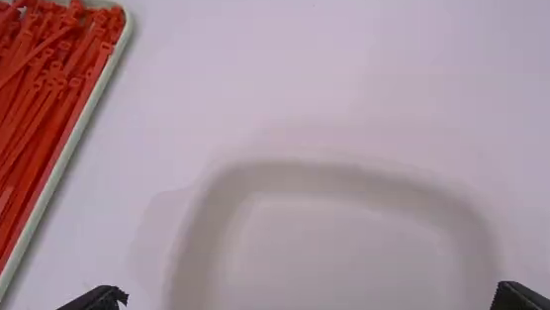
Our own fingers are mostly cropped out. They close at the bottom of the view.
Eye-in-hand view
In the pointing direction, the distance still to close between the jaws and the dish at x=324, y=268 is thirteen centimetres.
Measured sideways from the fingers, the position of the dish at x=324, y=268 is one centimetre right.
